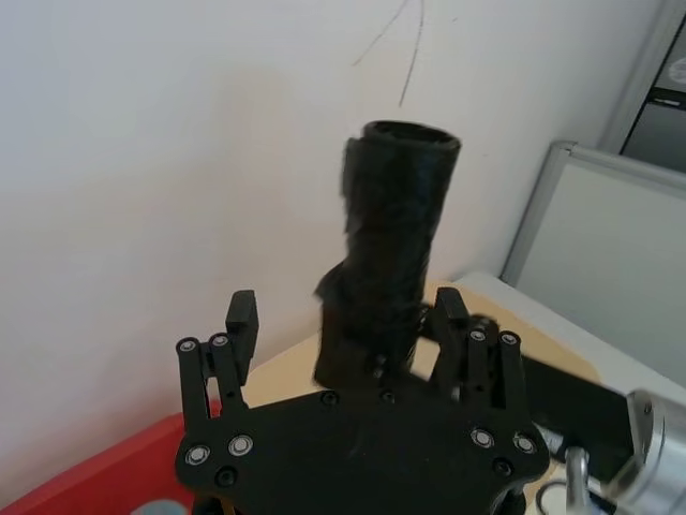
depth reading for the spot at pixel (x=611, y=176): 707 millimeters
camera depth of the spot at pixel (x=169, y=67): 285 millimeters
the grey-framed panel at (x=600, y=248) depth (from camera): 748 millimeters
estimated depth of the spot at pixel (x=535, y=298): 862 millimeters
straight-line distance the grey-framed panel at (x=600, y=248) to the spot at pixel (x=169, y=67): 750 millimeters
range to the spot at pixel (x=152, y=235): 333 millimeters
